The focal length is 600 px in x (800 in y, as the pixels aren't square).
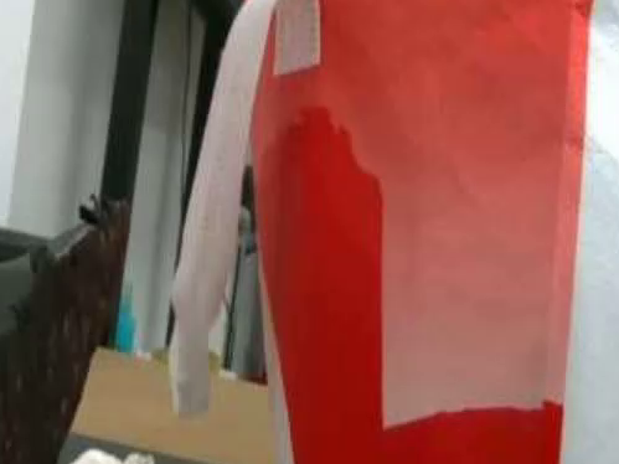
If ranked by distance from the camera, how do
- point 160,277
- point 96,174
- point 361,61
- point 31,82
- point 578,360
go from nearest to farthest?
point 578,360
point 361,61
point 31,82
point 96,174
point 160,277

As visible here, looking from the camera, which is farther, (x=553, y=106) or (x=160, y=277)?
(x=160, y=277)

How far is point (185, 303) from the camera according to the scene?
21.7 centimetres

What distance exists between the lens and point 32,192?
857 mm

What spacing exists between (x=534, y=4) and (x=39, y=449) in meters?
0.136

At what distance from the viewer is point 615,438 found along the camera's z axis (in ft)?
0.456

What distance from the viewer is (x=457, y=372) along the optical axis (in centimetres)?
15.4

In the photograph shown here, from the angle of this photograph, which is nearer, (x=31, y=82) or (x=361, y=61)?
(x=361, y=61)

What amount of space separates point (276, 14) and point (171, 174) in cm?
107.6

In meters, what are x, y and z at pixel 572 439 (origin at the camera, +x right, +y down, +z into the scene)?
(0.062, 0.037, 0.140)

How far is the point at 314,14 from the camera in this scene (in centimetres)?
18.9

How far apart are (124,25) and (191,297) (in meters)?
0.783

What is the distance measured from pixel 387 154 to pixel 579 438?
7.4 cm

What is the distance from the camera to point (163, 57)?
1057 millimetres

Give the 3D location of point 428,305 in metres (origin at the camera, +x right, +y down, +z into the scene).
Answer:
(0.032, 0.015, 0.160)

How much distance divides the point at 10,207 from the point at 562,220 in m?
0.806

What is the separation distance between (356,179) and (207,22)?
3.138 ft

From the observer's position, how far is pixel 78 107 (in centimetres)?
95.3

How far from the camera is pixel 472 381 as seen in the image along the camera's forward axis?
5.98 inches

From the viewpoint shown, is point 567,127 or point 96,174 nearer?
point 567,127

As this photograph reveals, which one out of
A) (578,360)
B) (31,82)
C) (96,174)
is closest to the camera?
(578,360)

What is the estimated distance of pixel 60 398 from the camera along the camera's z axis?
0.098 m

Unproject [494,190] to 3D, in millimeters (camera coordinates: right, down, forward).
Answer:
(48, -8, 154)
